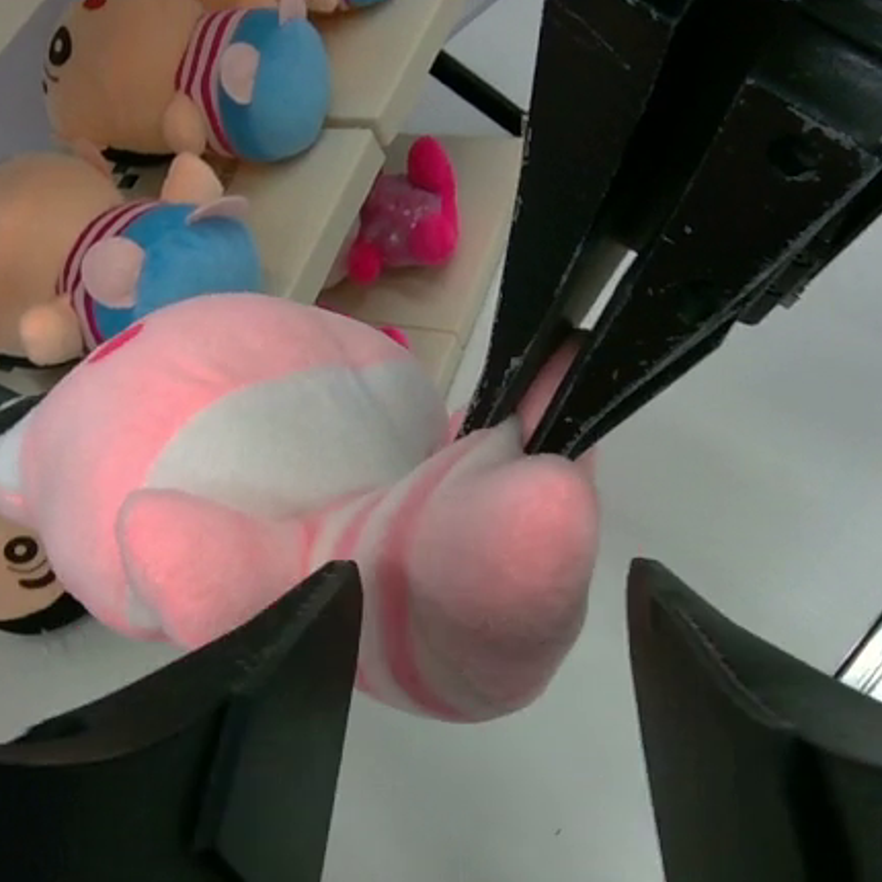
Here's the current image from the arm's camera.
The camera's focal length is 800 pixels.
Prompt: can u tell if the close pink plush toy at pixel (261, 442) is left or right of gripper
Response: left

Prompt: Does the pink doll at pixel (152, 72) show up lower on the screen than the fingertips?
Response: no

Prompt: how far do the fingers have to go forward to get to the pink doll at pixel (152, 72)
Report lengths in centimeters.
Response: about 35.7 cm

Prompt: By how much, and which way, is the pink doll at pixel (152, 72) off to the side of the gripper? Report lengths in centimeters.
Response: 18.2 cm to the left

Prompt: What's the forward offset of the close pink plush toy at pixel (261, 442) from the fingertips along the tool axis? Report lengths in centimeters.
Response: about 3.9 cm

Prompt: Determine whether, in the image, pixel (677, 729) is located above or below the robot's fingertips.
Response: below

